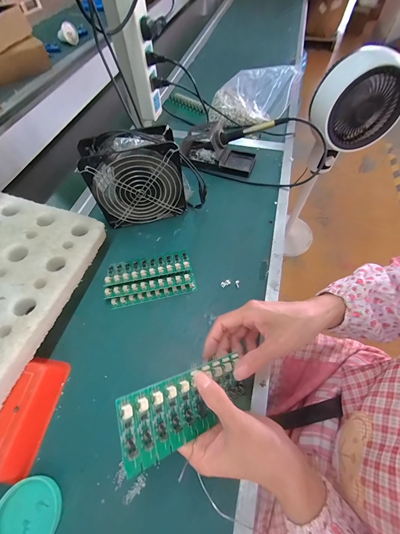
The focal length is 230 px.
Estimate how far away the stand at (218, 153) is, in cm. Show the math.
Edge pixels: (192, 127), (247, 177)
Real size ≈ 16.5 cm
Size in pixels = sqrt((247 - 192)^2 + (177 - 127)^2) = 74 px
Depth = focal length * real size / size in pixels = 230 * 16.5 / 74 = 51.3 cm
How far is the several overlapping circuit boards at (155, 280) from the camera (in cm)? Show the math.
Edge pixels: (103, 287), (191, 268)
Real size ≈ 14.7 cm
Size in pixels = sqrt((191 - 103)^2 + (287 - 268)^2) = 90 px
Depth = focal length * real size / size in pixels = 230 * 14.7 / 90 = 37.6 cm
